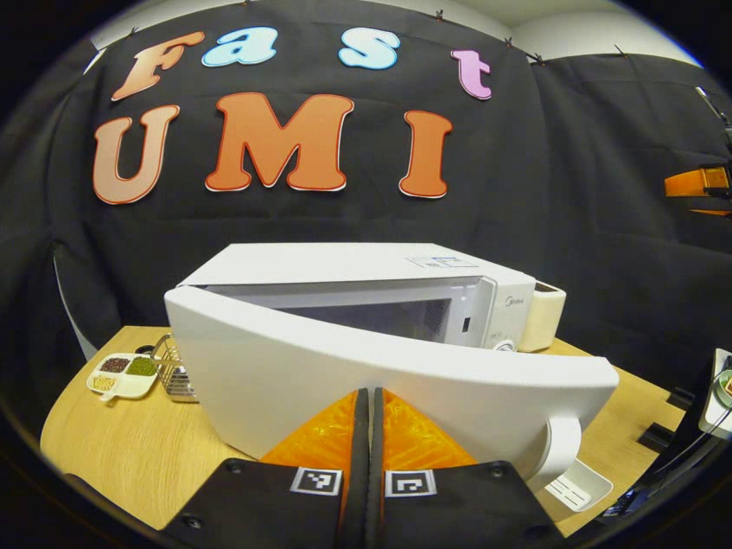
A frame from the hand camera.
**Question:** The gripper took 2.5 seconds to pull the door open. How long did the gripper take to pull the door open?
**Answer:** 2.5 seconds

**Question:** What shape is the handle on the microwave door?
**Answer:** A curved arch

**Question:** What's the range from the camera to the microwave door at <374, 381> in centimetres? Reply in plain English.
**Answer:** Approximately 14.3 cm.

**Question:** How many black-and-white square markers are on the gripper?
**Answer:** Two

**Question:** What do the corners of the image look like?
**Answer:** The corners are dark, with a rounded fisheye-style edge around the view.

